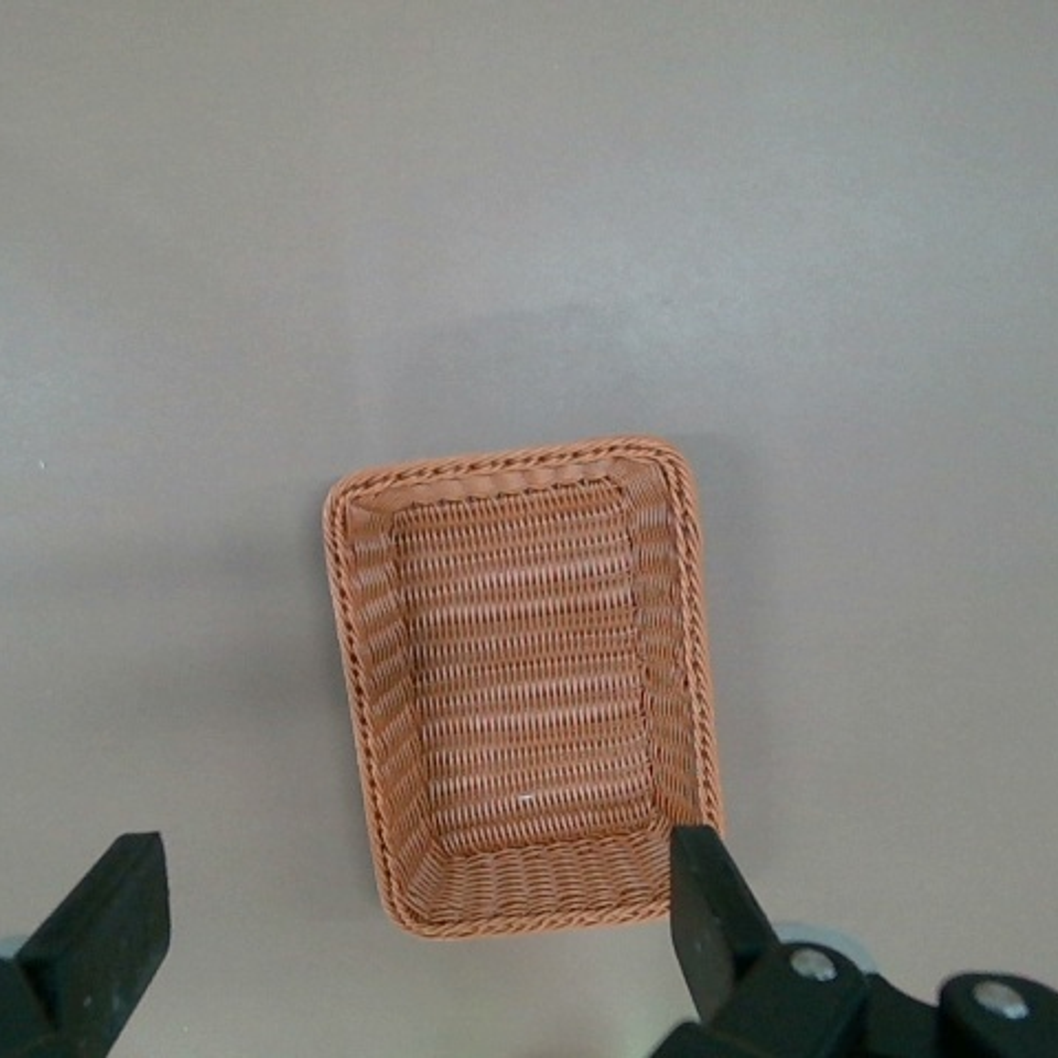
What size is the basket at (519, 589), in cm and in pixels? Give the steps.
True size ~ 33.3 cm
Edges: (501, 451), (561, 926)
Size in the image = sqrt((561 - 501)**2 + (926 - 451)**2) = 479 px
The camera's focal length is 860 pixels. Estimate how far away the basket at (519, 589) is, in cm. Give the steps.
Depth = focal length * true size / size in the image = 860 * 33.3 / 479 = 59.8 cm
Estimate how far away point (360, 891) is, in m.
0.67
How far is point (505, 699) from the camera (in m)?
0.64
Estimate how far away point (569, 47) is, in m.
0.57
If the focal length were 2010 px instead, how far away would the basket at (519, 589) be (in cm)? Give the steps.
Depth = focal length * true size / size in the image = 2010 * 33.3 / 479 = 139.7 cm
